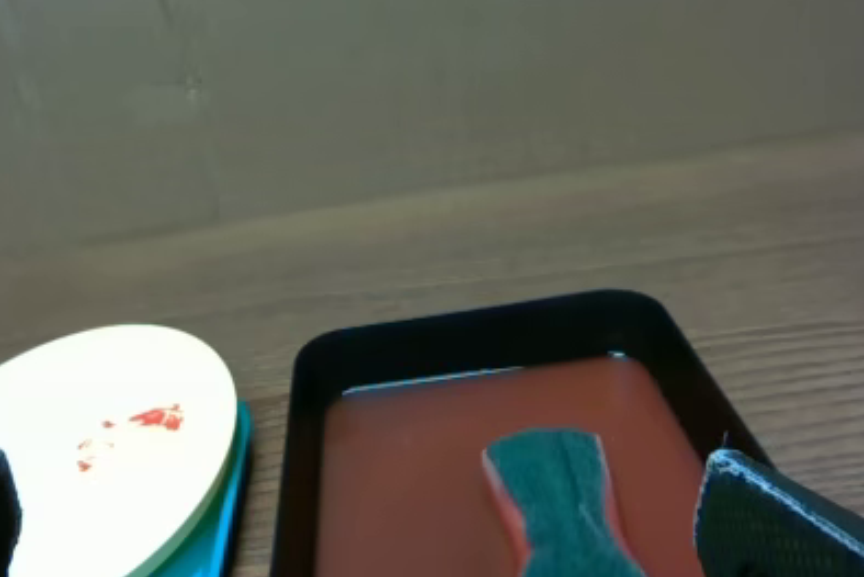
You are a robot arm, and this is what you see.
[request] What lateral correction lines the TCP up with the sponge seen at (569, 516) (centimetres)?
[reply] That's 8.0 cm to the right.
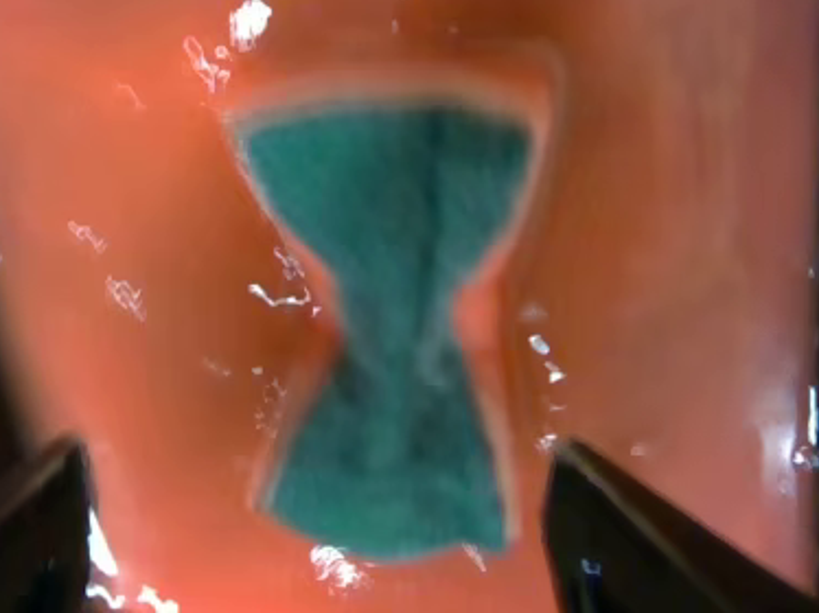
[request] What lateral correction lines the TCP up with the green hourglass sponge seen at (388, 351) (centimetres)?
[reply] That's 1.3 cm to the right.
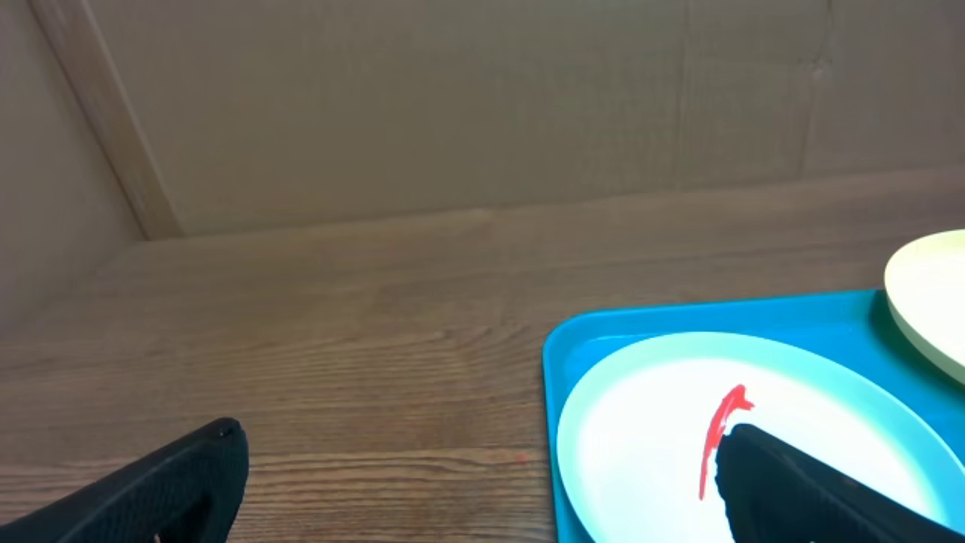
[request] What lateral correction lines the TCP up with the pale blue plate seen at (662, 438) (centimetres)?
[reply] That's 10.3 cm to the right.
